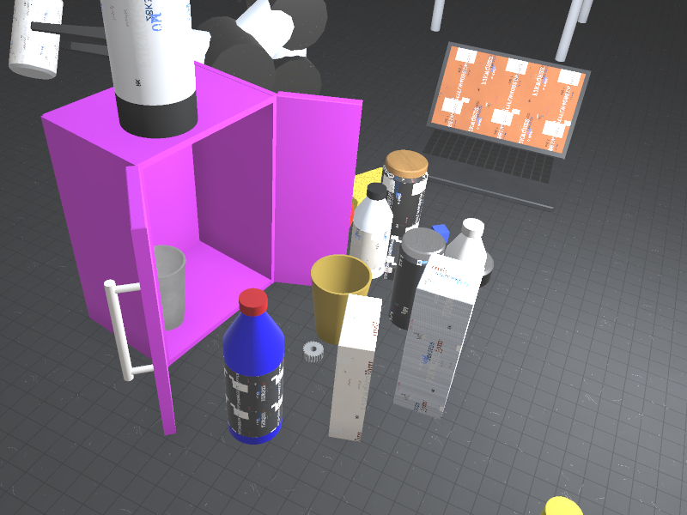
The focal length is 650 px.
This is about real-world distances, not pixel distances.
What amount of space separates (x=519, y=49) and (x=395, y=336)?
125.9 centimetres

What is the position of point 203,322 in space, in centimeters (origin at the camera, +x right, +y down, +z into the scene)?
(-20.3, 9.4, 93.4)

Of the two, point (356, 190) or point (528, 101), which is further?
point (528, 101)

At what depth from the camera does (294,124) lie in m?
0.843

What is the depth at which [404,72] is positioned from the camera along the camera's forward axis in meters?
1.693

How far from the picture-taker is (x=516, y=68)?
138.7cm

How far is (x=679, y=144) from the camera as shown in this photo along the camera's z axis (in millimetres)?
1500

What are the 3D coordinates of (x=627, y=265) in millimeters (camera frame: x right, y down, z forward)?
(497, 14, 1130)

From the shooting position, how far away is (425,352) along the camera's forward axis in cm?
78.0

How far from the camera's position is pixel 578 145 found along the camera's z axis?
1458 mm

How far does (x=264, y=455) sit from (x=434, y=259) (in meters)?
0.314

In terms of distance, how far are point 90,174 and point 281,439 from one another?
1.278 feet

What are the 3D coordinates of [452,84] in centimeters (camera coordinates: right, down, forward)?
(24.2, -38.2, 142.4)

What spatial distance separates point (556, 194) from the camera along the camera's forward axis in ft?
4.164

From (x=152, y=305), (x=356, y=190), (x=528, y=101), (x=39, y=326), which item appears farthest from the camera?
(x=528, y=101)

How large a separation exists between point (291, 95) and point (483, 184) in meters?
0.571

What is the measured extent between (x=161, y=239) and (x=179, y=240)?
0.043 meters

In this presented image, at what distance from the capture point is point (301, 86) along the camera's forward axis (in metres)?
1.178

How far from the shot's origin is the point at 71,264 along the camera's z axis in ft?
3.343

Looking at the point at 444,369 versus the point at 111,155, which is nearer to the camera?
the point at 111,155

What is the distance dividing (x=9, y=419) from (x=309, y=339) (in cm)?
39.8

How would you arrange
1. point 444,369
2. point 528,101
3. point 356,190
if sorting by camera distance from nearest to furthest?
point 444,369, point 356,190, point 528,101
